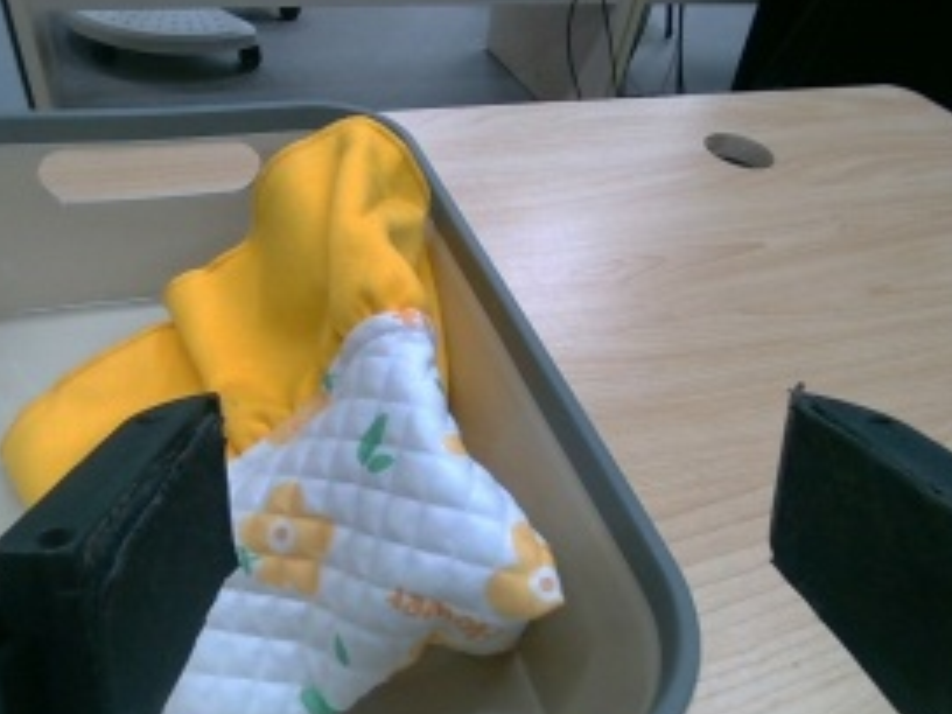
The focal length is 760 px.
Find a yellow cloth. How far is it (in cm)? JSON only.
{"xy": [327, 264], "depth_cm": 22.6}
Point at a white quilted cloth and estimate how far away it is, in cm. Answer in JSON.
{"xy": [393, 558], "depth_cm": 18.8}
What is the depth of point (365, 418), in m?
0.20
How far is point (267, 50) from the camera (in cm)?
193.0
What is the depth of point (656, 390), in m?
0.34
